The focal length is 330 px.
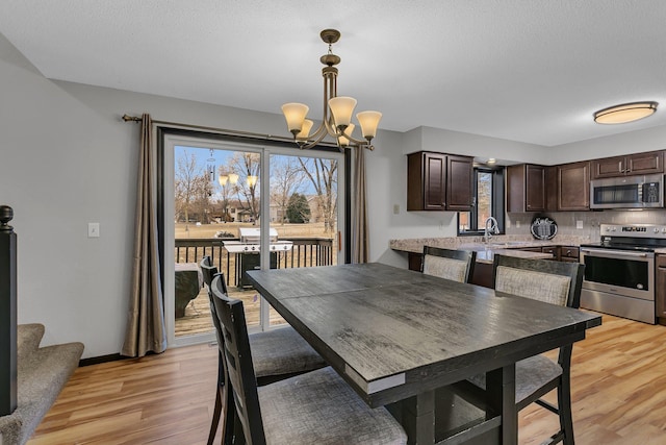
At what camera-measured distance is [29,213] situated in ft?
8.55

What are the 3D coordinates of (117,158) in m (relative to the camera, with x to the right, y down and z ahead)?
(-1.87, -0.55, 2.89)

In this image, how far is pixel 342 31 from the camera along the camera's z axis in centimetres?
202

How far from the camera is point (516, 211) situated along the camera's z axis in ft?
16.9

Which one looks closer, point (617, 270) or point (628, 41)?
point (628, 41)

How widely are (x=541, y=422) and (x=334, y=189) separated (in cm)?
280

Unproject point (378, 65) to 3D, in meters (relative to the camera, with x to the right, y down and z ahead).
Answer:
(0.33, -1.16, 2.45)

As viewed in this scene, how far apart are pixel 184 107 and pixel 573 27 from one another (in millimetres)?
3053

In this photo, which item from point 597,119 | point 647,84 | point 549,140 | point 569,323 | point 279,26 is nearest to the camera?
point 569,323

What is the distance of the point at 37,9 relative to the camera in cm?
180

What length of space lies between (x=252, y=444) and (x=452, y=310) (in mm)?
907

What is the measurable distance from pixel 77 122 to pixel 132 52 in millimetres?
953

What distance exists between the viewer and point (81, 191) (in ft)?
9.10

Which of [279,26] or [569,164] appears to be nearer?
[279,26]

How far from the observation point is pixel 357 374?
0.85 m

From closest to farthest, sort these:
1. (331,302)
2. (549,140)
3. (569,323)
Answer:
(569,323)
(331,302)
(549,140)

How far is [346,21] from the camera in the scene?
191 cm

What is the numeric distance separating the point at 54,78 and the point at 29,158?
672 mm

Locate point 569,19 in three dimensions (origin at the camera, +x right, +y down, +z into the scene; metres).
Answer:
(1.34, -1.15, 1.88)

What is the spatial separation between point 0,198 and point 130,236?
0.89 meters

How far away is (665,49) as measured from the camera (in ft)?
7.22

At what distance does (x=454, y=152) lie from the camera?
4262 millimetres

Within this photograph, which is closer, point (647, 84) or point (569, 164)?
point (647, 84)
